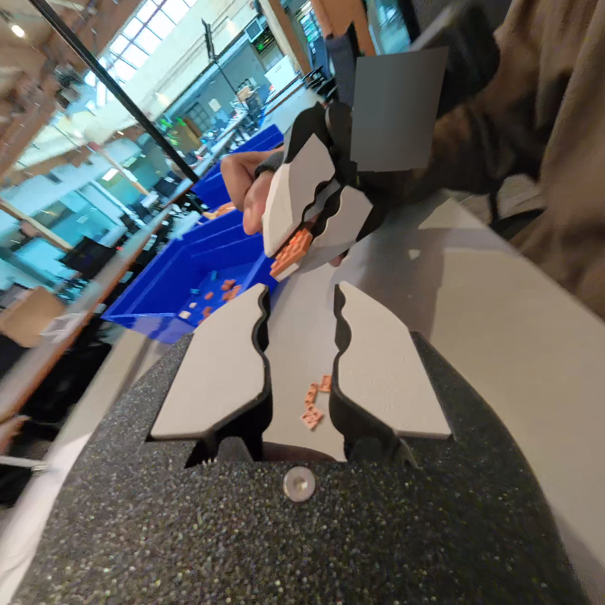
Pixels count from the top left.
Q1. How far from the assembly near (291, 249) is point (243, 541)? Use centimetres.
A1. 12 centimeters.

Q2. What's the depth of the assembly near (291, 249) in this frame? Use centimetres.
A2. 14 centimeters.

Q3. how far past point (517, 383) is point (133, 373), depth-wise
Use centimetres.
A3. 33 centimeters.

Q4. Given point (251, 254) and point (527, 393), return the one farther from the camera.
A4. Point (251, 254).

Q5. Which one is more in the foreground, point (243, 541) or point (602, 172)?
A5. Point (243, 541).

